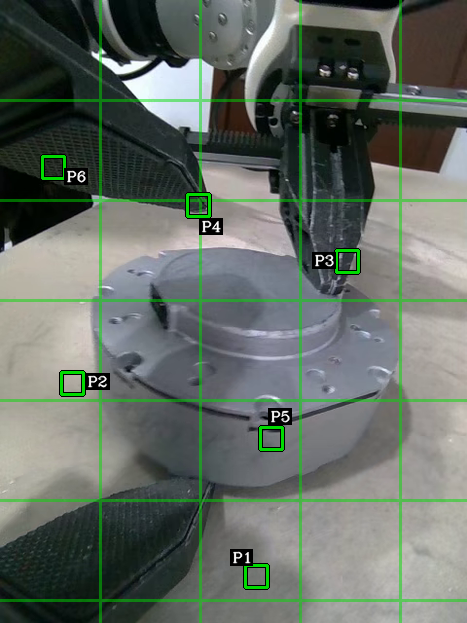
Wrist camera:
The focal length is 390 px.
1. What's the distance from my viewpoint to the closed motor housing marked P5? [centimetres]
8.4 centimetres
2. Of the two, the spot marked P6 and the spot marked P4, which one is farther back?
The spot marked P4
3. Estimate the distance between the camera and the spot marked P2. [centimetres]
12.9 centimetres
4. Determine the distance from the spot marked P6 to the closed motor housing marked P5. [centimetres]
7.0 centimetres
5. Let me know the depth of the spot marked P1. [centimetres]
8.7 centimetres
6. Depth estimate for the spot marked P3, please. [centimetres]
11.9 centimetres
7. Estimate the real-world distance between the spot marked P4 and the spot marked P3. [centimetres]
5.1 centimetres
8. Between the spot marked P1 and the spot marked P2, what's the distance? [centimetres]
8.1 centimetres
